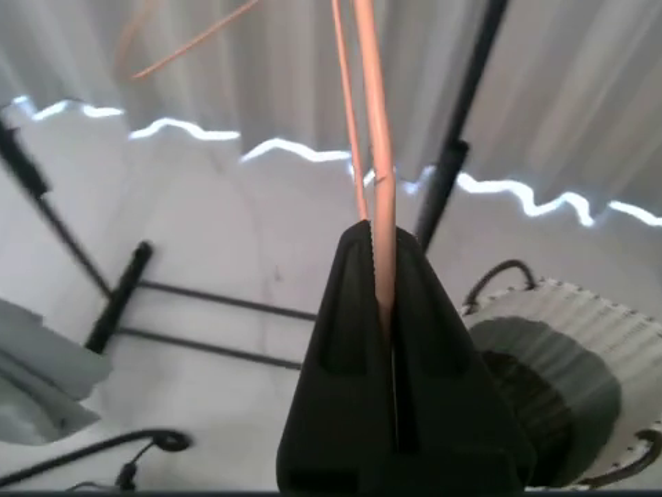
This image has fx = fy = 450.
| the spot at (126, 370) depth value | 113.7 centimetres |
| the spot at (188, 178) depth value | 150.9 centimetres |
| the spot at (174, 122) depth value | 164.0 centimetres |
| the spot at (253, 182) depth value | 151.3 centimetres |
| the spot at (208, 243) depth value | 136.6 centimetres |
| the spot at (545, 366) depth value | 98.9 centimetres |
